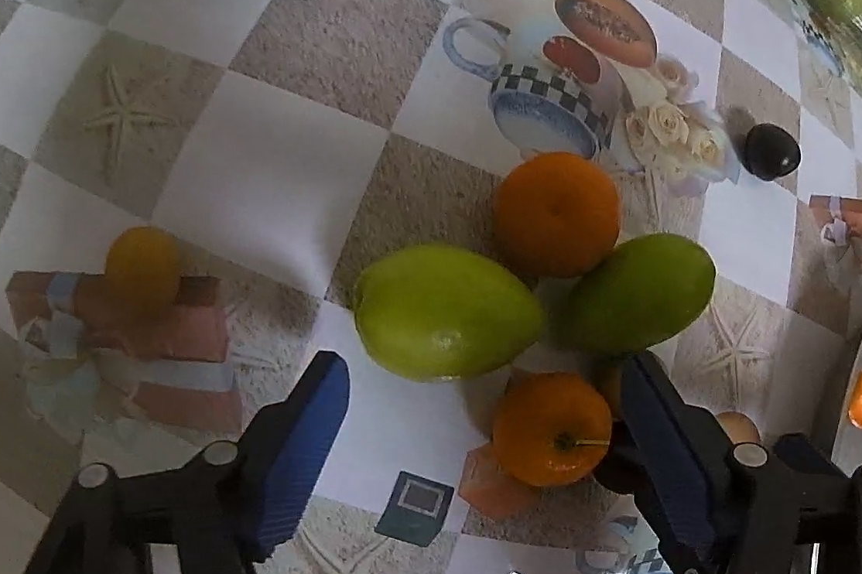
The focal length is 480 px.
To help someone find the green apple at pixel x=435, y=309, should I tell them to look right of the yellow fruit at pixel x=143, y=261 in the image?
yes
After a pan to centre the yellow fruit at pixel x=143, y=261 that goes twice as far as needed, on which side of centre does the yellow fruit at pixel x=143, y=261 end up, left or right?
right
